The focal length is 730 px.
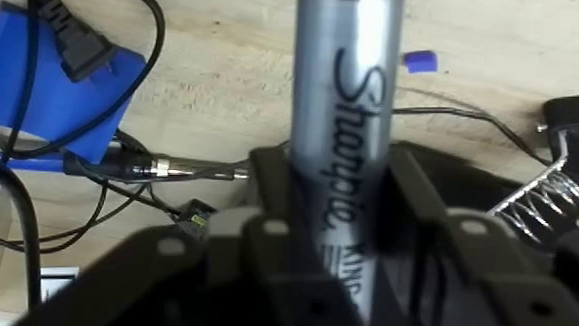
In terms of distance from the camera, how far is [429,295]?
0.140m

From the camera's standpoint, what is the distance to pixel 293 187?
151 mm

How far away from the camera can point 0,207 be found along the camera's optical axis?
48.8 centimetres

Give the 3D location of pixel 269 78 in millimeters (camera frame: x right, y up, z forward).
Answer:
(-11, 45, 390)

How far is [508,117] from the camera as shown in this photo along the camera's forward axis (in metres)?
0.415

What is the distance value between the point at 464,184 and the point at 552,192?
62 millimetres

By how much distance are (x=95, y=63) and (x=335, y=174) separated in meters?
0.220

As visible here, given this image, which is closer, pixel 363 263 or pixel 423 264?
pixel 423 264

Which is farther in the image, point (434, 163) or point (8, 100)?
point (434, 163)

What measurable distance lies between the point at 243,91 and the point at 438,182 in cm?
12.3

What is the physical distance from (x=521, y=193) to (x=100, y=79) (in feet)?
0.721

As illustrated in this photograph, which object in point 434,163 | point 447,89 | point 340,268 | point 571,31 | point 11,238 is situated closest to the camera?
point 340,268

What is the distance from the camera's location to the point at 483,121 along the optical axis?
418 millimetres

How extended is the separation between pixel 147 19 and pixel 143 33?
11 mm

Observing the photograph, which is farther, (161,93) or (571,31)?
(161,93)

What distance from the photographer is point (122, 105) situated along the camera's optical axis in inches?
14.48

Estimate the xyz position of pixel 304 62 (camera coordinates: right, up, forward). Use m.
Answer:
(0.003, 0.021, 0.150)

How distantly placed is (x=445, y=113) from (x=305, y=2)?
28.0cm

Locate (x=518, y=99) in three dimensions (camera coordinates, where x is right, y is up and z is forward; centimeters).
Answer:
(11.8, 3.4, 39.9)

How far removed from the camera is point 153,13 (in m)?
0.332

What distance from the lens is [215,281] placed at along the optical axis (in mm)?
122

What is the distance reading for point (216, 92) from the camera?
405 millimetres

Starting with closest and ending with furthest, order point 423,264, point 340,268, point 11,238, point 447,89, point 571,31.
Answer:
point 423,264
point 340,268
point 571,31
point 447,89
point 11,238
